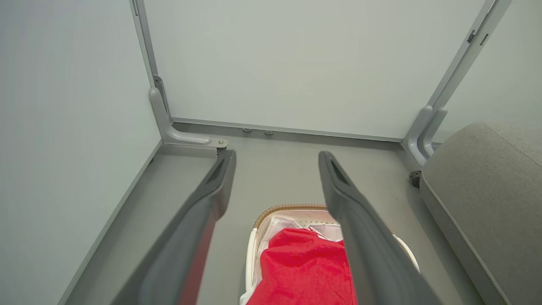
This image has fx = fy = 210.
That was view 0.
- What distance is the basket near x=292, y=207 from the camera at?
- 451 millimetres
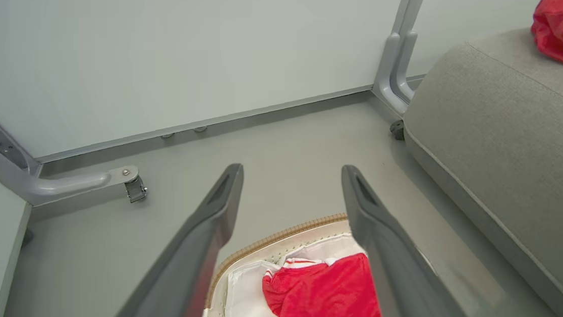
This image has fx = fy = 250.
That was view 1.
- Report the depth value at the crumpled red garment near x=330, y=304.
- 352 millimetres
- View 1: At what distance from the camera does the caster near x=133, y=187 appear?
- 546 millimetres
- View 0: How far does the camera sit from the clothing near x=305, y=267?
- 380 millimetres
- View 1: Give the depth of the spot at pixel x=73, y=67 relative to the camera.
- 464 millimetres
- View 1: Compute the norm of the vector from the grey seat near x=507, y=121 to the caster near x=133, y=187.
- 722 millimetres
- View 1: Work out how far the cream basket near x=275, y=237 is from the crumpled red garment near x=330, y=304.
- 124 millimetres
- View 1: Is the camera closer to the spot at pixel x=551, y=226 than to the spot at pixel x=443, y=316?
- no
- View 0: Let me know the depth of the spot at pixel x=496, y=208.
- 412 millimetres
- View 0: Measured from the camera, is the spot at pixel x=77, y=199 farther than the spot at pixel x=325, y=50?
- no
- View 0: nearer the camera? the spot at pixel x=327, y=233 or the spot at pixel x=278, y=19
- the spot at pixel x=327, y=233
